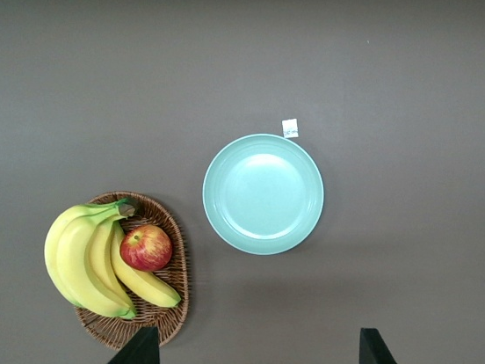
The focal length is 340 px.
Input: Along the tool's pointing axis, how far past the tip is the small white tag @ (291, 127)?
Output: 16.3 in.
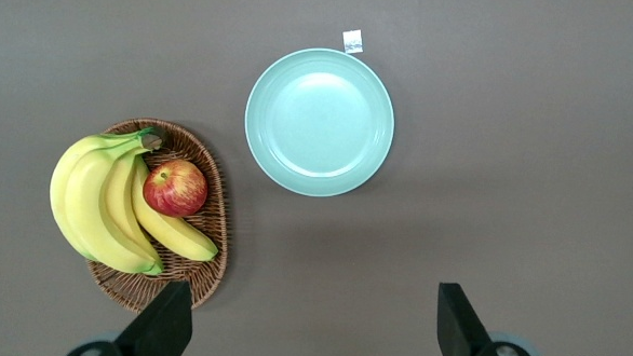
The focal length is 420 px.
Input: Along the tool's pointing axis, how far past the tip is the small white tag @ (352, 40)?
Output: 16.3 in.
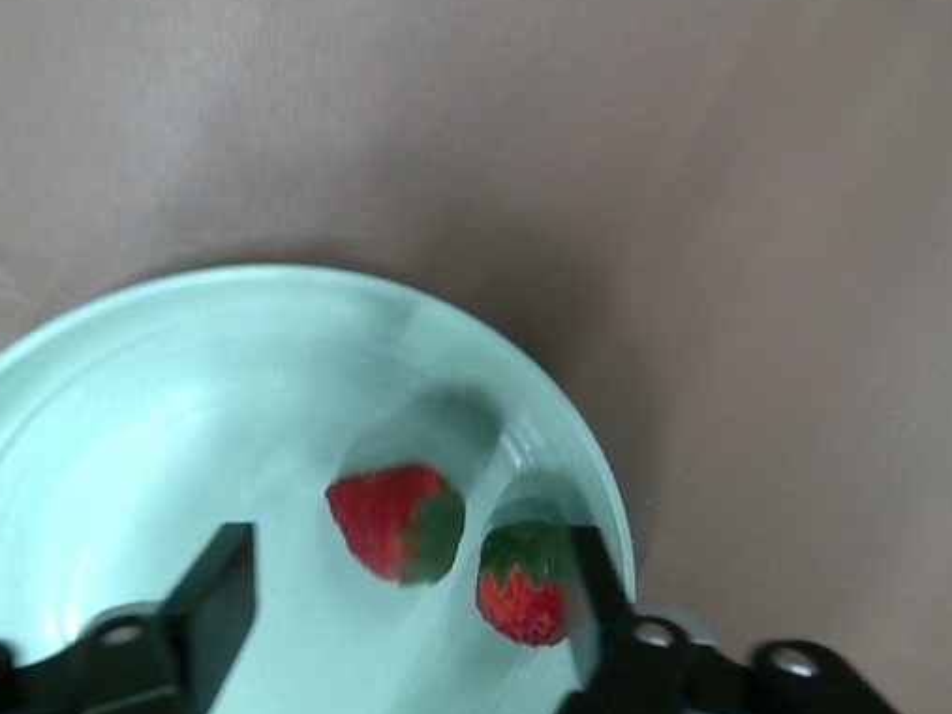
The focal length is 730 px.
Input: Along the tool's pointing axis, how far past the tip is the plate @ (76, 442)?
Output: 1.1 in.
